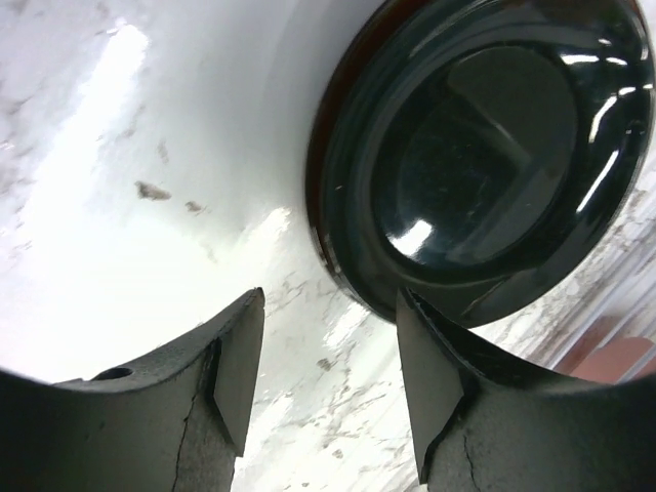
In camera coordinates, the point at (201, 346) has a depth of 9.1 cm.
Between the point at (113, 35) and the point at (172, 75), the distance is 2.0 cm.
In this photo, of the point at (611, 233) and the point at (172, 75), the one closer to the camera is the point at (172, 75).
